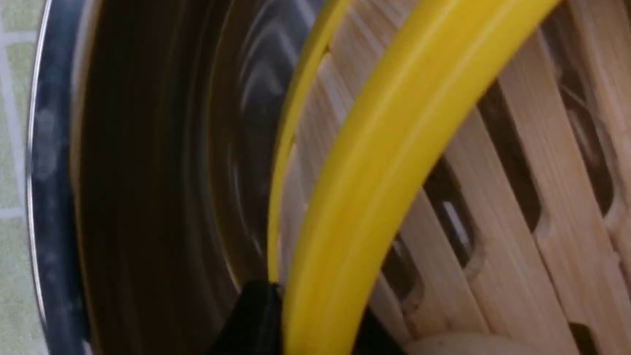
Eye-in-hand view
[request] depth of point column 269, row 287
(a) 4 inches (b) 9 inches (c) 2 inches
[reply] a
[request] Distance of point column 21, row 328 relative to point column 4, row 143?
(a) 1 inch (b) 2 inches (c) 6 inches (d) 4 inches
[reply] b
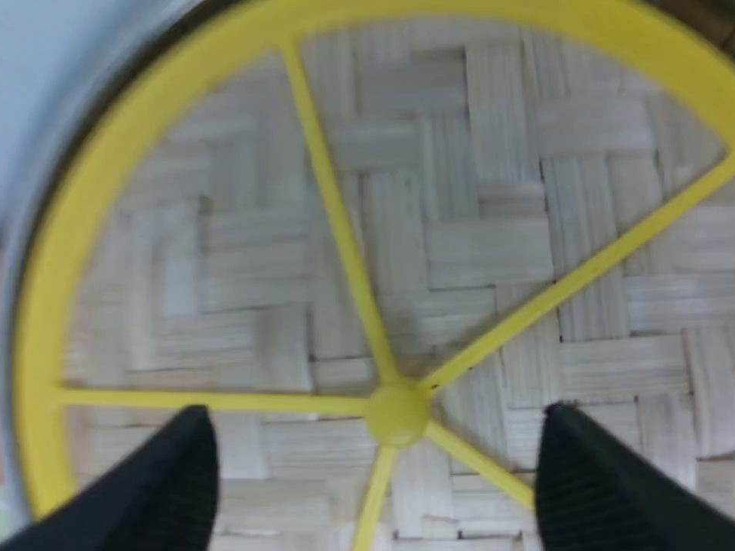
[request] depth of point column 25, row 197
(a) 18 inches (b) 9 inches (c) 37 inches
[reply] b
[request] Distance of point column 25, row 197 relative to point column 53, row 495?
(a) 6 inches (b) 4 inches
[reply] b
